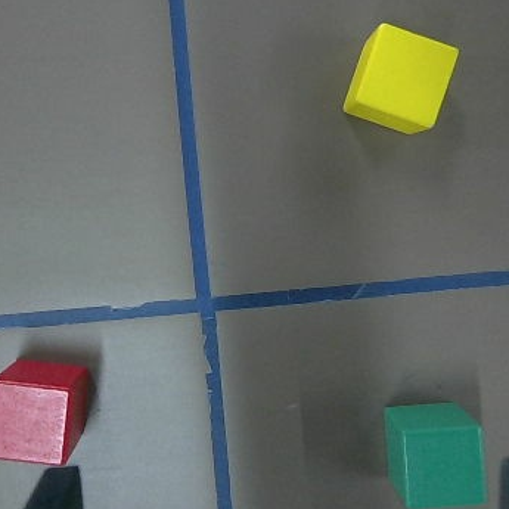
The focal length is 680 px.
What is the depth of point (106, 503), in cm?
46.2
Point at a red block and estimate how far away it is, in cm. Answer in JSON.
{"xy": [37, 399], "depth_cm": 40.5}
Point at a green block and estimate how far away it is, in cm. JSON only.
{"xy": [433, 440], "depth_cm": 41.1}
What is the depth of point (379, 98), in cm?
40.1
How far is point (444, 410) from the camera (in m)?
0.442
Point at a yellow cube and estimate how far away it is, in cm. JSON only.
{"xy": [403, 68], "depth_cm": 40.0}
